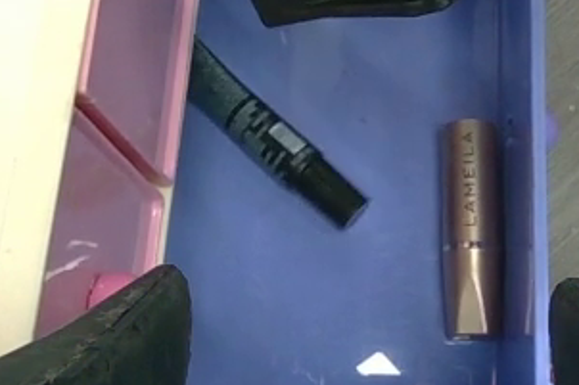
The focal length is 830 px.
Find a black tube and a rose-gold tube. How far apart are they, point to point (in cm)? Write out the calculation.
Black tube: pixel (275, 135), depth ≈ 30.8 cm
Rose-gold tube: pixel (470, 226), depth ≈ 29.8 cm
Offset across the image ≈ 7.9 cm
Depth offset = 30.8 - 29.8 = 1.0 cm
Total distance = √(offset across the image² + depth offset²) = √(7.9² + 1.0²) = 8.0 cm
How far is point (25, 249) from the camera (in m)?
0.160
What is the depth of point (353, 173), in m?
0.321
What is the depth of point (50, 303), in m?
0.164
